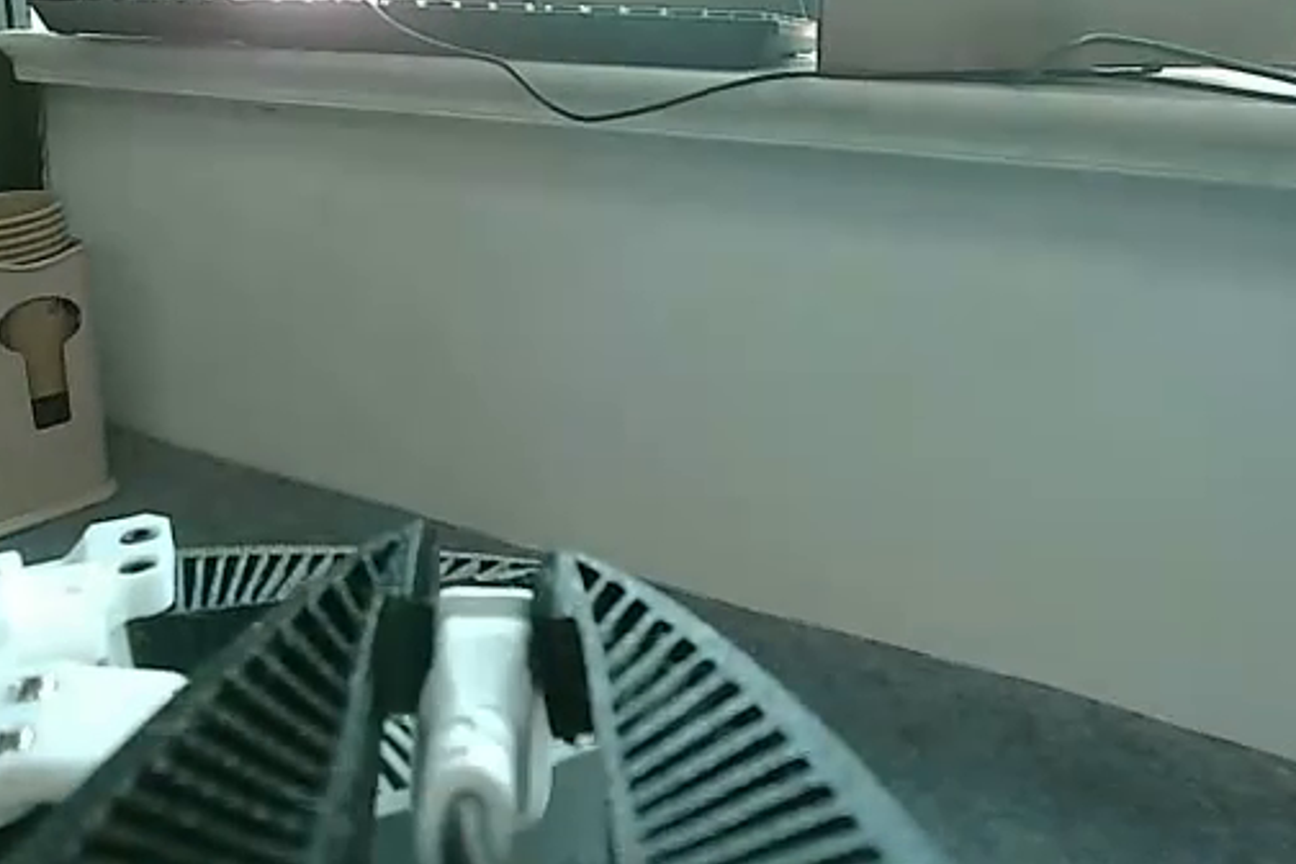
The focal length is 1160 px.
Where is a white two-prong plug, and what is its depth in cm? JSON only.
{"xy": [477, 687], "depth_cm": 11.0}
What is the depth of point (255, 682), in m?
0.096
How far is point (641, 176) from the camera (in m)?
0.583
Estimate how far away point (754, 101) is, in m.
0.508
